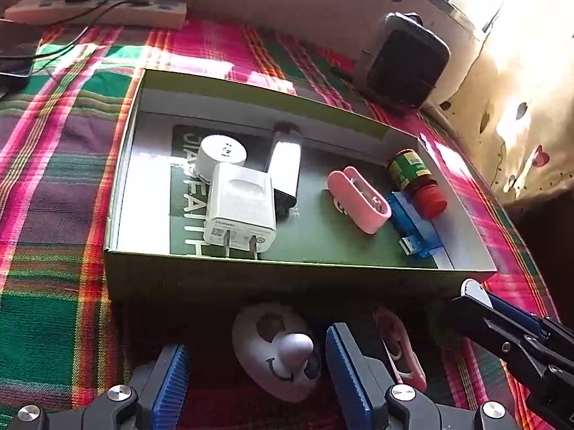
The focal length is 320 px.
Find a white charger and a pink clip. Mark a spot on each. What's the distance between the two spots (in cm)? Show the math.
White charger: at (240, 220), depth: about 14.4 cm
Pink clip: at (358, 199), depth: about 20.0 cm
Gap in the image plane: about 7.6 cm
Depth gap = 20.0 - 14.4 = 5.6 cm
Total distance = sqrt(gap in the image plane^2 + depth gap^2) = sqrt(7.6^2 + 5.6^2) = 9.4 cm
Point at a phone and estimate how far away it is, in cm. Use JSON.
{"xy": [18, 72], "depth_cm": 17.2}
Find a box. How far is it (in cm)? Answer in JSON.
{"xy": [156, 152], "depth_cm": 18.2}
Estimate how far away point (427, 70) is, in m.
0.34
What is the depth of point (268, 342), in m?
0.12
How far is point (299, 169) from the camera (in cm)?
20.2
